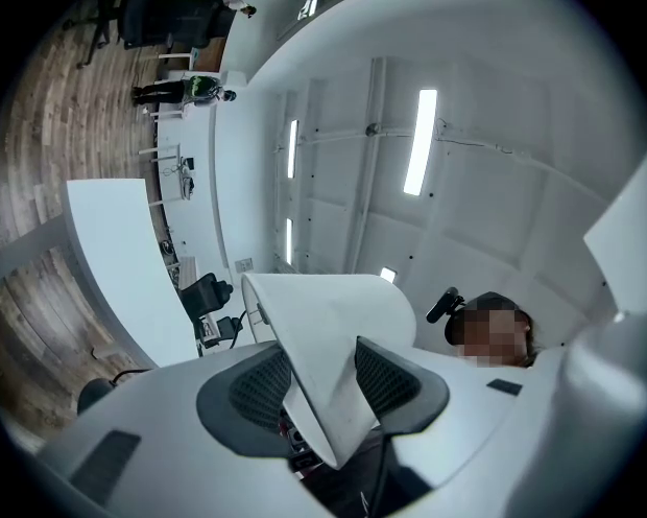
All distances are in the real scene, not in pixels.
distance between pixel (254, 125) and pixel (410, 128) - 371.1 cm.
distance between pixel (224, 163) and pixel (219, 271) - 310.2 cm.
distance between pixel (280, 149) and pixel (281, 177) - 74.4 cm.
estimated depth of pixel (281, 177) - 401.0 cm.
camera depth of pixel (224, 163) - 322.6 cm.
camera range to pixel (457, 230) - 180.6 cm.
